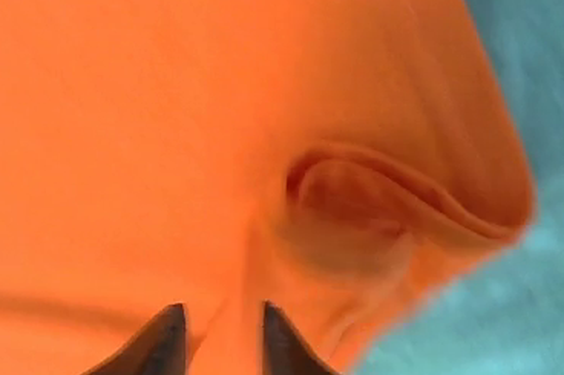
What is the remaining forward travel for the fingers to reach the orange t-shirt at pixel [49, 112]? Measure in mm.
approximately 58 mm
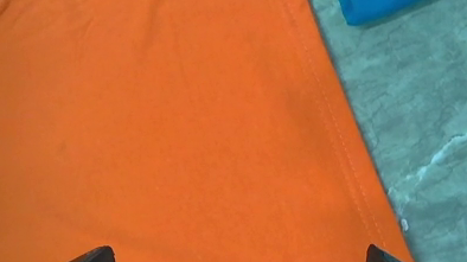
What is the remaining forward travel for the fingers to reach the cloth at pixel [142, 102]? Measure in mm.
approximately 161 mm
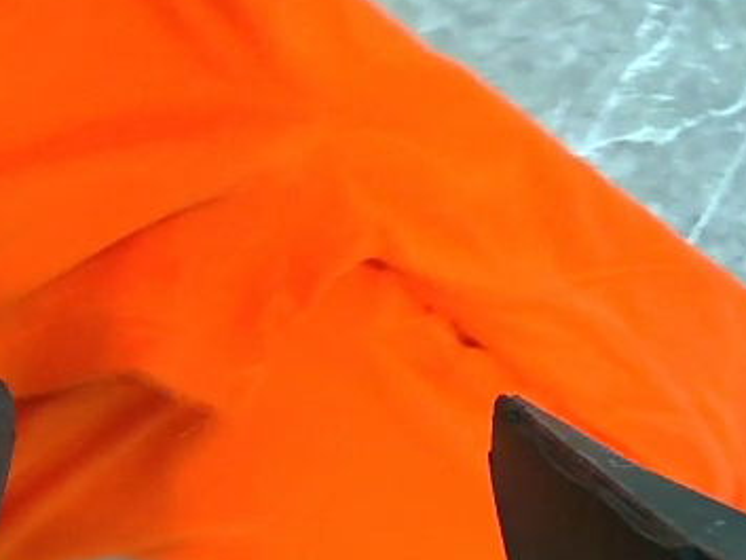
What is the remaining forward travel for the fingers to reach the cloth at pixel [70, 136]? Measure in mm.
approximately 101 mm
